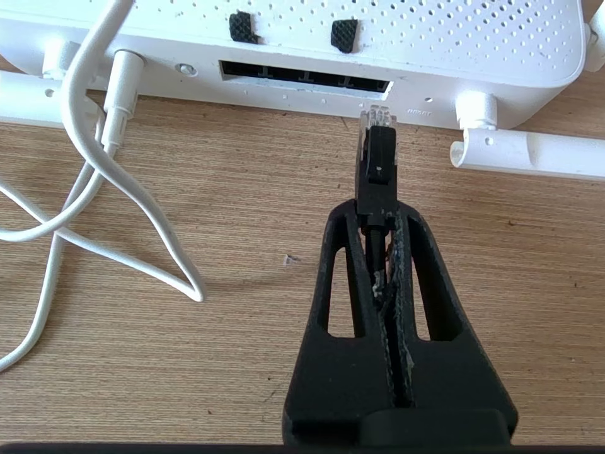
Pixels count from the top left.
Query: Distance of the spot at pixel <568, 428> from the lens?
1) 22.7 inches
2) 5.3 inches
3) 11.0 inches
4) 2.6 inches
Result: 2)
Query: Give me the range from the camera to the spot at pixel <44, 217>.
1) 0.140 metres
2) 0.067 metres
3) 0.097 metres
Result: 1)
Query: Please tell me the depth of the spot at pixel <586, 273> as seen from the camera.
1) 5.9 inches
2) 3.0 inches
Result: 1)
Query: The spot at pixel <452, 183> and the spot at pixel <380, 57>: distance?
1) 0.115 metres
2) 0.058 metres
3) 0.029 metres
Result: 2)
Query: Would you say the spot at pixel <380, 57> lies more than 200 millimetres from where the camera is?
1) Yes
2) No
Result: 2)
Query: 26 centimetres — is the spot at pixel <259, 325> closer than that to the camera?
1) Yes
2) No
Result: 1)
